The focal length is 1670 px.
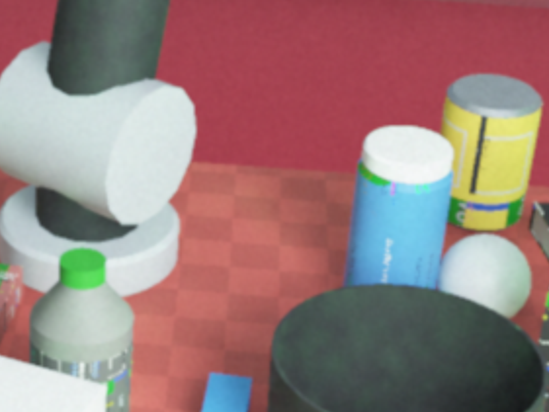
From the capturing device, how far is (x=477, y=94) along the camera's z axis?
1354 mm

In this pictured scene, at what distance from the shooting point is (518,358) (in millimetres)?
1092

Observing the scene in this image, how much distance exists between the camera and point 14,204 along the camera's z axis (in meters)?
1.296

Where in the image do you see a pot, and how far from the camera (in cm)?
(403, 389), 115.9 cm

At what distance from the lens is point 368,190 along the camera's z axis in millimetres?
1201

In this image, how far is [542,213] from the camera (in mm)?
1368

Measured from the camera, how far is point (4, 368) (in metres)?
1.033
